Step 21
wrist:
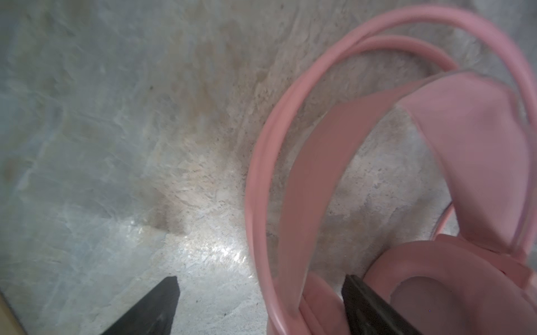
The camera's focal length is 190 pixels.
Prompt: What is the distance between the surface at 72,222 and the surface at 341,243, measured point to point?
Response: 0.175 m

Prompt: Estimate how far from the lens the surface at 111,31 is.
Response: 0.076 m

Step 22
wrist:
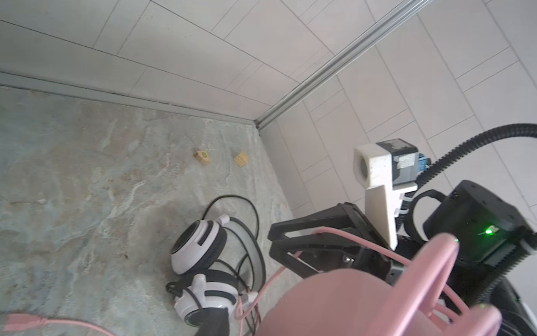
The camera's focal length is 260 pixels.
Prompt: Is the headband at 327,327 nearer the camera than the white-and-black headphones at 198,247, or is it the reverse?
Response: The headband

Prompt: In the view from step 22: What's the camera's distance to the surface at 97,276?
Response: 0.374 m

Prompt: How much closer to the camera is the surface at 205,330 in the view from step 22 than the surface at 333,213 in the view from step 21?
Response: 0.060 m

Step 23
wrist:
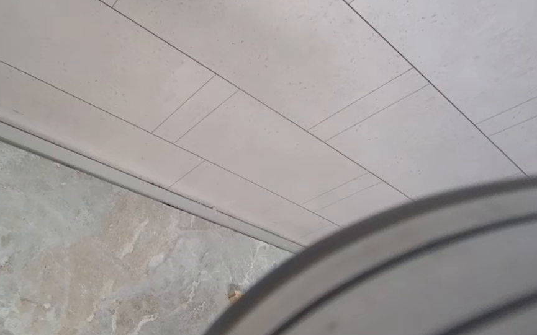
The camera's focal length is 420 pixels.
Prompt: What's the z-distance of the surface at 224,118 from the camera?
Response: 0.537 m

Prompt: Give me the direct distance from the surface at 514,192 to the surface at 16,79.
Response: 0.469 m

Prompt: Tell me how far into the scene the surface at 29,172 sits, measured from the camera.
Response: 0.435 m

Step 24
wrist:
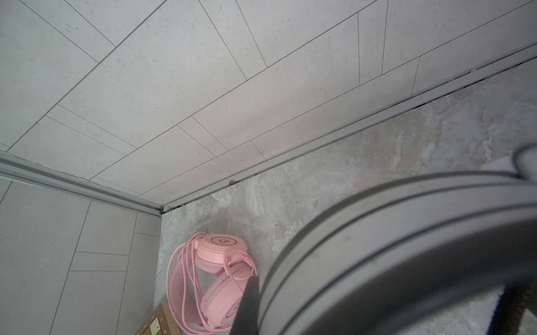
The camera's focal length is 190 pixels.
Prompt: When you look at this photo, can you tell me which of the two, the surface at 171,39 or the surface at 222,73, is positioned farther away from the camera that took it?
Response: The surface at 222,73

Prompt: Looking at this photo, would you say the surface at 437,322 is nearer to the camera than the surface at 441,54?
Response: Yes

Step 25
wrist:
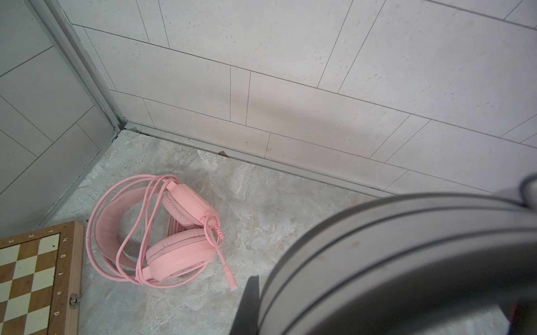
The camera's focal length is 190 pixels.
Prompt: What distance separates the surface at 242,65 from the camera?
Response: 0.330 m

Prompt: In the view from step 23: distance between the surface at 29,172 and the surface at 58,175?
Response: 0.038 m

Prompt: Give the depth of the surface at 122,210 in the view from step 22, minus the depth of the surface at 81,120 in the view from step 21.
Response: 0.356 m

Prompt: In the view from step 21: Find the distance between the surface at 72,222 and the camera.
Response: 0.096 m

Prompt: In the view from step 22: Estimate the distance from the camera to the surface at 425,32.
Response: 0.668 m

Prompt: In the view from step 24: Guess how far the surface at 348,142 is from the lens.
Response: 0.392 m

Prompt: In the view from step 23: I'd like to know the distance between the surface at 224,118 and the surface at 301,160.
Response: 0.150 m

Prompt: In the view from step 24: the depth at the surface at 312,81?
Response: 0.330 m

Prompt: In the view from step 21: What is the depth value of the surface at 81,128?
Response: 0.084 m

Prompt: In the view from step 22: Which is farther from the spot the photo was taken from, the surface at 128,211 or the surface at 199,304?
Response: The surface at 128,211

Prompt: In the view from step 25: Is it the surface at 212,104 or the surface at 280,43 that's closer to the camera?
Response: The surface at 280,43

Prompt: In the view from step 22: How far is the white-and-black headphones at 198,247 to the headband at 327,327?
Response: 0.370 m

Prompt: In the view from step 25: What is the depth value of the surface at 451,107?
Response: 0.310 m

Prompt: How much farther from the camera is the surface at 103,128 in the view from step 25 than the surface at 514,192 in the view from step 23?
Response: 0.397 m

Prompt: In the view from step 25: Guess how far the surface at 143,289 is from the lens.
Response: 0.319 m

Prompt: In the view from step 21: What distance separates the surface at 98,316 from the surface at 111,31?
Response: 0.150 m

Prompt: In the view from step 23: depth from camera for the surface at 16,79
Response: 0.413 m

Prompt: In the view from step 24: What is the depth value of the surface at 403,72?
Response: 0.338 m

